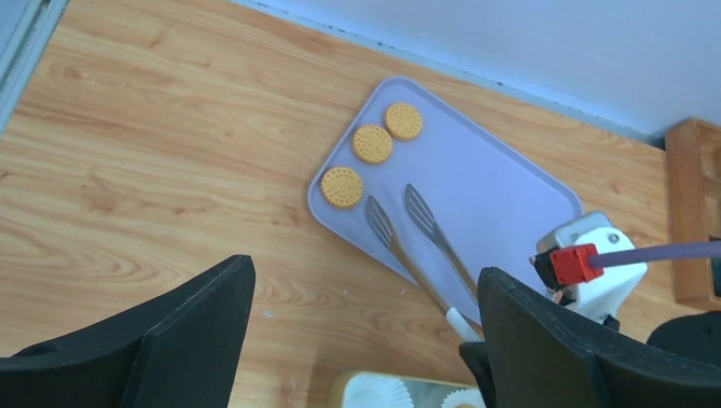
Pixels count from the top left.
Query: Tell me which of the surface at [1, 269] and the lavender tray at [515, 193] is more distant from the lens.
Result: The lavender tray at [515, 193].
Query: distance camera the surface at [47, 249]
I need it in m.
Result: ~0.426 m.
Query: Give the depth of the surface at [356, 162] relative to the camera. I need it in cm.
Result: ~53.4 cm.
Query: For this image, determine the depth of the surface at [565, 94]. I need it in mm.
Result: ~651 mm.
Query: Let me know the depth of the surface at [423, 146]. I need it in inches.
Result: ~22.2 in.
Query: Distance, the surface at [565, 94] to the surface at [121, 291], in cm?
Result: ~60.4 cm.
